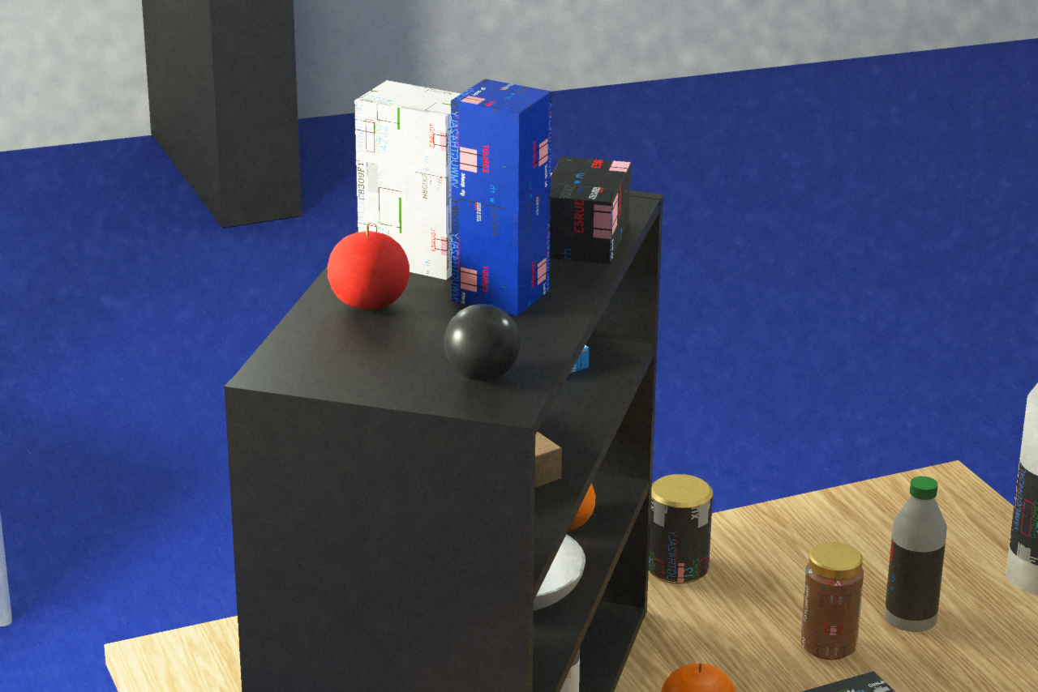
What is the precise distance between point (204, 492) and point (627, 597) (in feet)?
5.234

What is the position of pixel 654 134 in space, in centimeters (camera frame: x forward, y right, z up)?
(560.6, 33.5, 52.6)

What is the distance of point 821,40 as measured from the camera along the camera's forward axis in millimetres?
6071

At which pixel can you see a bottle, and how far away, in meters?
[916,560], 2.515 meters

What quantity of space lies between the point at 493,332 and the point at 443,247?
23.2 cm

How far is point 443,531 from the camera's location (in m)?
1.967

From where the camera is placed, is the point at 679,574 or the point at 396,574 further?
the point at 679,574

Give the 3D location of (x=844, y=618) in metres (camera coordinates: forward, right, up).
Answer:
(2.476, 0.357, -0.299)

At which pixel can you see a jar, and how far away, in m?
[832,600], 2.464 m

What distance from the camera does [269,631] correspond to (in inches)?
81.35

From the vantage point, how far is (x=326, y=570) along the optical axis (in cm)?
201.9

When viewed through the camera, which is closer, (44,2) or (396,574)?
(396,574)

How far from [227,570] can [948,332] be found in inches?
64.90

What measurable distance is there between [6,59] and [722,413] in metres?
2.100

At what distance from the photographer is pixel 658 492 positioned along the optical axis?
2615 millimetres

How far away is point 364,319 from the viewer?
6.840 feet

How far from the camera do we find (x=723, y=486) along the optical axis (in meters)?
4.045

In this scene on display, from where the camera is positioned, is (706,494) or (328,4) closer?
(706,494)

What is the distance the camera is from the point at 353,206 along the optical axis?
5.182 meters
